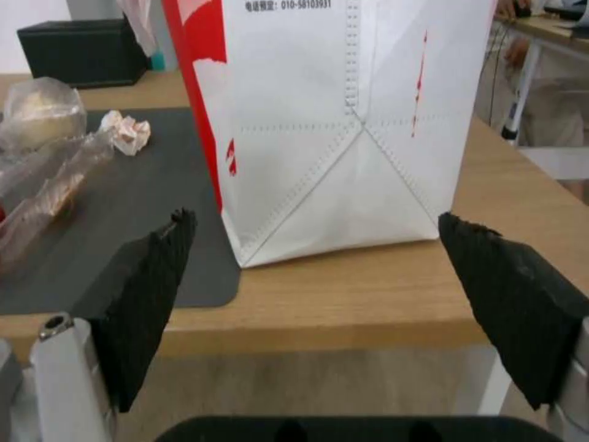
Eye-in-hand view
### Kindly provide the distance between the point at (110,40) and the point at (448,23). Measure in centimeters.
71.5 centimeters

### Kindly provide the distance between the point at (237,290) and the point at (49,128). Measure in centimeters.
38.7 centimeters

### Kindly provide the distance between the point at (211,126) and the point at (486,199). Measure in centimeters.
31.0 centimeters

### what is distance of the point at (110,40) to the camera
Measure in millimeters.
662 millimeters

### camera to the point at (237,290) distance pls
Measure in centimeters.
26.4 centimeters

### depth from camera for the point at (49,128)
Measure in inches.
17.3 inches

